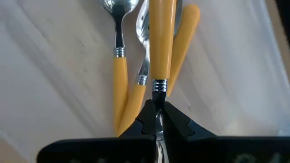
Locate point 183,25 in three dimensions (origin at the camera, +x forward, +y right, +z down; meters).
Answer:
(0.149, 0.036, -0.056)

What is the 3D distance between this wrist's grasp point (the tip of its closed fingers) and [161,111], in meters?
0.018

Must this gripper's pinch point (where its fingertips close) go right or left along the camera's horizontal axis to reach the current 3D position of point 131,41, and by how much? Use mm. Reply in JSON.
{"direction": "left", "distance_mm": 28}

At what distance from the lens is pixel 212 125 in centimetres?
18.9

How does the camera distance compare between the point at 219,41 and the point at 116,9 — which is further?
the point at 219,41

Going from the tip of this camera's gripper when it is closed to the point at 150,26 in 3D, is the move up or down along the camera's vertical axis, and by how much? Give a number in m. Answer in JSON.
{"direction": "up", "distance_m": 0.052}

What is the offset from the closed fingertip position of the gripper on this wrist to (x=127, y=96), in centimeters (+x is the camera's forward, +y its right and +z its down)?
(4.7, -3.2, -0.2)

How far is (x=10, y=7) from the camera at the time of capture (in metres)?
0.129

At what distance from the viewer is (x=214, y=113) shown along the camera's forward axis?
186 millimetres

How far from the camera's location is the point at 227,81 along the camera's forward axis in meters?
0.177

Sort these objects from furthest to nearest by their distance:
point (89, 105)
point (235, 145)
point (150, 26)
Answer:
1. point (89, 105)
2. point (150, 26)
3. point (235, 145)

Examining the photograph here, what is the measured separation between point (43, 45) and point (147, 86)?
0.361ft

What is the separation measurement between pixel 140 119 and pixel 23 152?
16.9 centimetres

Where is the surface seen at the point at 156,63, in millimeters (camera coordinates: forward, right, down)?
(95, 5, -12)

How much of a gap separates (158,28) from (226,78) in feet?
0.415

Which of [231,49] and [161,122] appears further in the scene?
[231,49]

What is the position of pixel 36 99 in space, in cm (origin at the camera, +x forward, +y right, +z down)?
(15.0, -11.5, 1.9)

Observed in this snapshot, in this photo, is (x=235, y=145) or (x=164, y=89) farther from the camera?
(x=164, y=89)

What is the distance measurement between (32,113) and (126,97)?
10.1cm

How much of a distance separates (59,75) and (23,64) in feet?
0.110

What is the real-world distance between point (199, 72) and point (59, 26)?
6.03 inches

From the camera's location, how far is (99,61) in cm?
15.1

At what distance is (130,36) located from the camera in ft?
0.492

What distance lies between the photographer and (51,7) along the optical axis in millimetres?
134

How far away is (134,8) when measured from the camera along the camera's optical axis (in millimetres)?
143

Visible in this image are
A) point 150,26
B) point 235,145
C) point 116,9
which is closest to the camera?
point 235,145

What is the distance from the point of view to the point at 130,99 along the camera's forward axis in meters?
0.155
